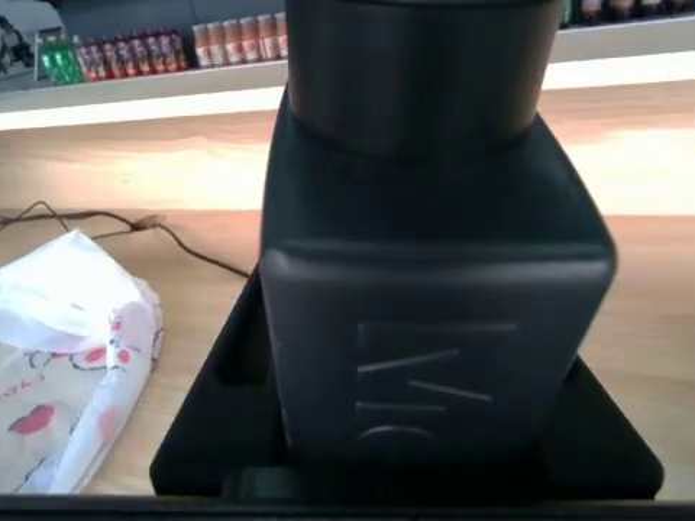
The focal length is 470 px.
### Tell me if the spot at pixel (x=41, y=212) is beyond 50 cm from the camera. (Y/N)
Y

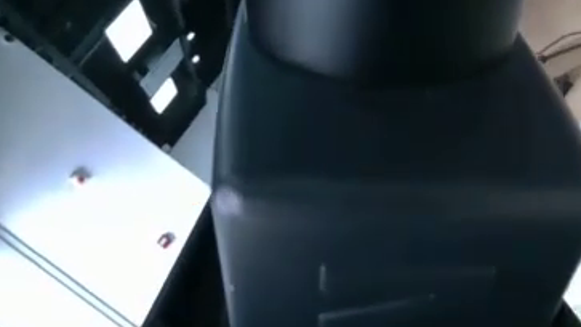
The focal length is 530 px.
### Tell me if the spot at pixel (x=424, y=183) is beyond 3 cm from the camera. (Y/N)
Y

